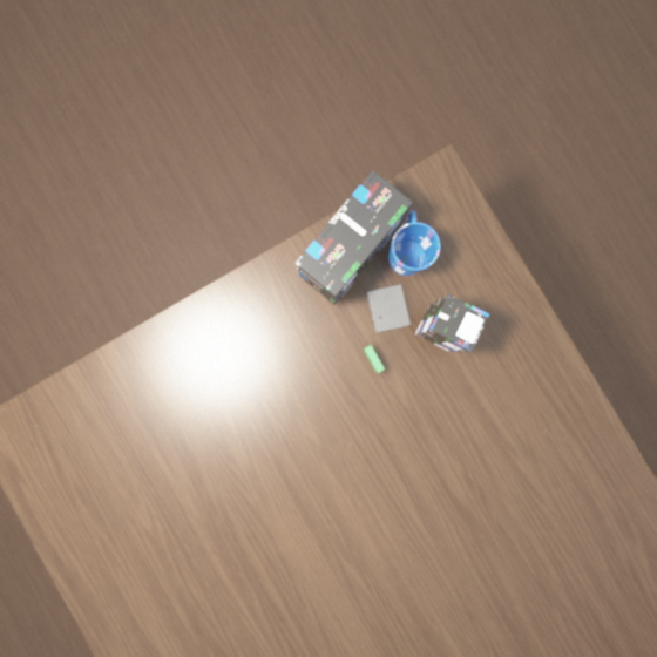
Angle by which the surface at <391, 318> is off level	0 degrees
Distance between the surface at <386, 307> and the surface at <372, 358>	113 millimetres
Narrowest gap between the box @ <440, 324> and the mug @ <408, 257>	65 millimetres
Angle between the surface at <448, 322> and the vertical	90 degrees
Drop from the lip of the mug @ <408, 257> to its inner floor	115 millimetres
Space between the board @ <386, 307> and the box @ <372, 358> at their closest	30 millimetres
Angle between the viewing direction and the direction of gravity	3 degrees
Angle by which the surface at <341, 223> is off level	0 degrees
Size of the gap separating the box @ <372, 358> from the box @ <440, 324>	95 millimetres
